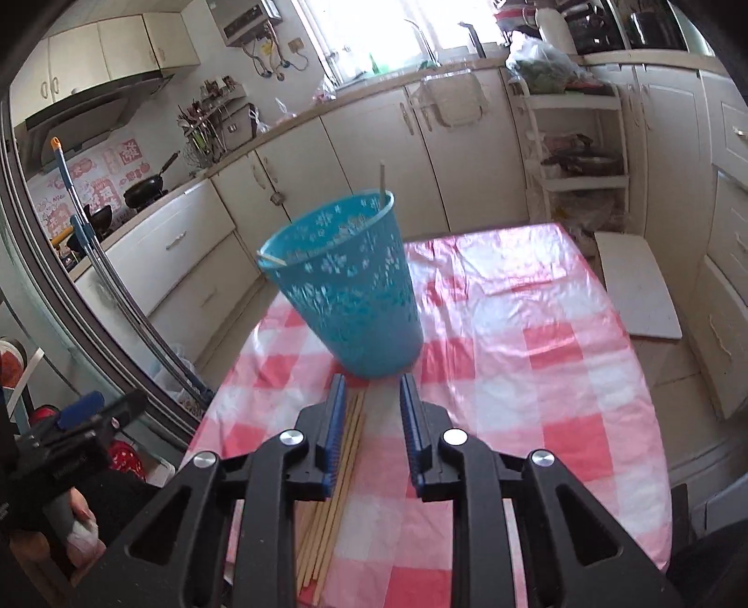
Give an estimate of the overall length of the basket. Answer in centimeters.
=> about 18.7 cm
Depth check: which is nearer the camera, the white rack or the basket?
=> the basket
Would the basket go between two walls 7.6 cm apart? Return a boolean.
=> false
